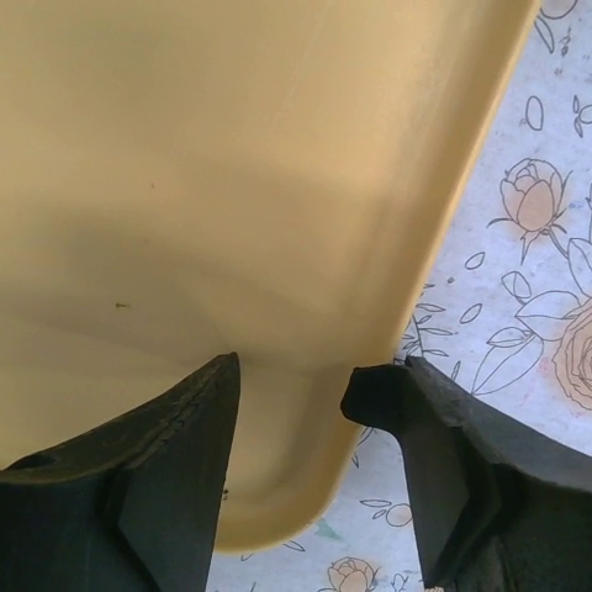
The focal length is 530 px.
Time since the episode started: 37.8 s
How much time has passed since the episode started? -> 37.8 s
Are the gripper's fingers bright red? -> No, the gripper's fingers are black.
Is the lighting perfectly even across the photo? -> No, there are soft shadows and darker areas across the scene.
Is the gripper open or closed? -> The gripper is open, with a clear gap between its two fingers.
What forward advance puts the fingertips level with the yellow tray at <104, 185> in centimeters? No need to be exact. Spell it out. -> three centimetres
How far should the hand move laterally to line up with the yellow tray at <104, 185> in centimeters? No need to be exact. Spell it out. -> five centimetres left
